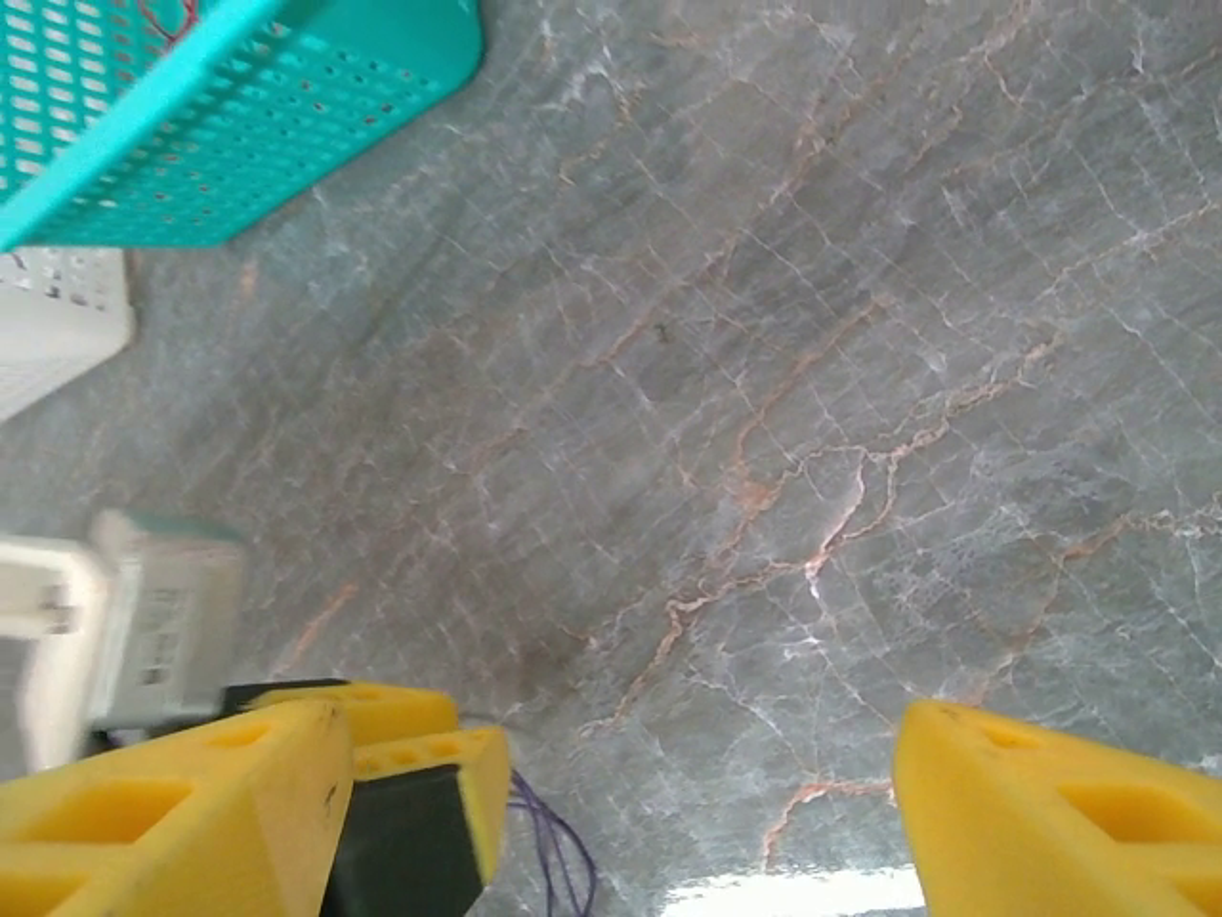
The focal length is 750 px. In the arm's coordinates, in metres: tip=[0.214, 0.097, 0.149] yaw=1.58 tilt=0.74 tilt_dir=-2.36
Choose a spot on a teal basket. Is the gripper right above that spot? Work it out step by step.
Teal basket: at (138, 142)
Spot straight below the gripper: (884, 598)
Offset right in the picture ~ -0.200 m
Offset up in the picture ~ 0.140 m
Picture right, in the arm's axes = (cos(yaw), sin(yaw)) = (cos(1.58), sin(1.58)) = (-0.009, 1.000)
Picture up, in the arm's axes = (-sin(yaw), cos(yaw)) = (-1.000, -0.009)
Move = offset right * picture right + offset up * picture up = -0.200 * (-0.009, 1.000) + 0.140 * (-1.000, -0.009) = (-0.138, -0.201) m
New position = tip + move = (0.214, 0.097) + (-0.138, -0.201) = (0.076, -0.104) m
Distance to move = sqrt((-0.138)**2 + (-0.201)**2) = 0.244 m
Lined up (within 0.02 m)? 0.244 >= 0.02, so no
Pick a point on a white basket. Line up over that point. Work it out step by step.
White basket: at (65, 314)
Spot straight below the gripper: (884, 598)
Offset right in the picture ~ -0.392 m
Offset up in the picture ~ 0.121 m
Picture right, in the arm's axes = (cos(yaw), sin(yaw)) = (cos(1.58), sin(1.58)) = (-0.009, 1.000)
Picture up, in the arm's axes = (-sin(yaw), cos(yaw)) = (-1.000, -0.009)
Move = offset right * picture right + offset up * picture up = -0.392 * (-0.009, 1.000) + 0.121 * (-1.000, -0.009) = (-0.117, -0.393) m
New position = tip + move = (0.214, 0.097) + (-0.117, -0.393) = (0.097, -0.296) m
Distance to move = sqrt((-0.117)**2 + (-0.393)**2) = 0.410 m
Already lined up (within 0.02 m)? 0.410 >= 0.02, so no
